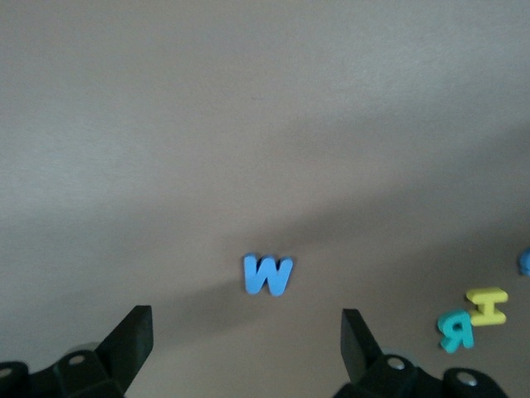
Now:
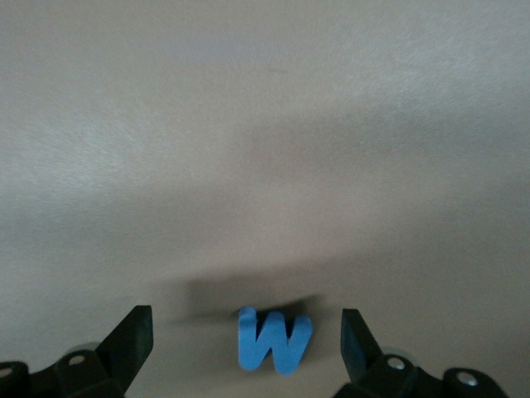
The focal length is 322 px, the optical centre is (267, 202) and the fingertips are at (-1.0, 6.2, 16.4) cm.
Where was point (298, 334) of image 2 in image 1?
[284, 268]
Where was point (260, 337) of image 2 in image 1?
[259, 271]
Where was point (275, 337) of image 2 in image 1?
[269, 270]
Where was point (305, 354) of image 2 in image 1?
[290, 279]
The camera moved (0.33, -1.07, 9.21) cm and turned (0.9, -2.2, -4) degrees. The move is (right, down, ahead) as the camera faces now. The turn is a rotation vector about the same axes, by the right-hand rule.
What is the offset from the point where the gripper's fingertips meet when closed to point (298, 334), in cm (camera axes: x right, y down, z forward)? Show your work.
Match in image 1: (284, 268)
Lens distortion: small
Without the rotation = (284, 268) rotated by (-0.9, 2.2, 4) degrees = (292, 275)
Disparity in y = 275 − 334 = -59 px
Pixels from centre = 275 − 202 = 73 px
Depth = (focal length × move down − pixels from centre × move ahead) ÷ disparity = (322 × (-1.07) − 73 × 9.21) ÷ (-59) = (-344.54 − 672.33) ÷ (-59) = -1016.87 ÷ (-59) = 17.2 cm
Right of the camera = (x − centre x) × depth ÷ focal length = (298 − 267) × 17.2 ÷ 322 = 1.7 cm
Down from the camera = (y − centre y) × depth ÷ focal length = (334 − 202) × 17.2 ÷ 322 = 7.1 cm
From the fingertips = (right, down, depth) − fingertips = (1.7, 7.1, 17.2) − (-1.0, 6.2, 16.4) = (2.7, 0.9, 0.8) cm
Is that point where the fingertips would close? maybe
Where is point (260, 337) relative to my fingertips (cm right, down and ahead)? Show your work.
Match in image 1: (259, 271)
Lens distortion: small
Without the rotation = (259, 271) rotated by (-0.9, 2.2, 4) degrees = (266, 276)
Disparity in y = 276 − 337 = -61 px
Pixels from centre = 276 − 202 = 74 px
Depth = (focal length × move down − pixels from centre × move ahead) ÷ disparity = (322 × (-1.07) − 74 × 9.21) ÷ (-61) = (-344.54 − 681.54) ÷ (-61) = -1026.08 ÷ (-61) = 16.8 cm
Right of the camera = (x − centre x) × depth ÷ focal length = (260 − 267) × 16.8 ÷ 322 = -0.4 cm
Down from the camera = (y − centre y) × depth ÷ focal length = (337 − 202) × 16.8 ÷ 322 = 7.0 cm
From the fingertips = (right, down, depth) − fingertips = (-0.4, 7.0, 16.8) − (-1.0, 6.2, 16.4) = (0.6, 0.8, 0.4) cm
Is that point where the fingertips would close? yes
